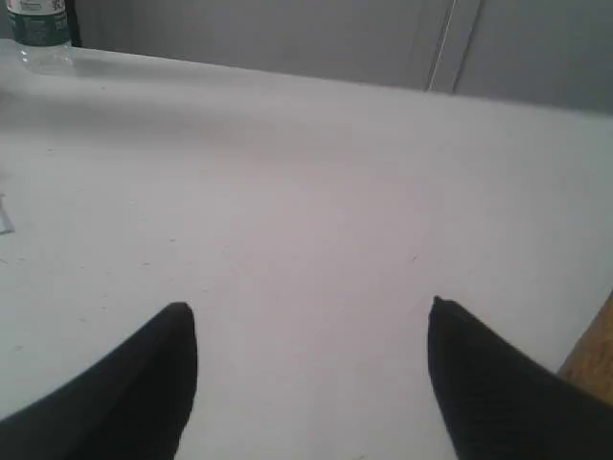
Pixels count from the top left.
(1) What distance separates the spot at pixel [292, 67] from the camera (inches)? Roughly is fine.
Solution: Estimated at 37in.
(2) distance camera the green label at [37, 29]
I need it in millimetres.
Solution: About 582mm.
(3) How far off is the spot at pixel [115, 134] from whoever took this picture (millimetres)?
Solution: Approximately 504mm.
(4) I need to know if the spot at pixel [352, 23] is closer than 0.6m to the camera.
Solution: No
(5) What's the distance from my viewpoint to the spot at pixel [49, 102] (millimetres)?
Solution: That's 548mm.
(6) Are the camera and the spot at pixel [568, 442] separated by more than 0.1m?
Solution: No
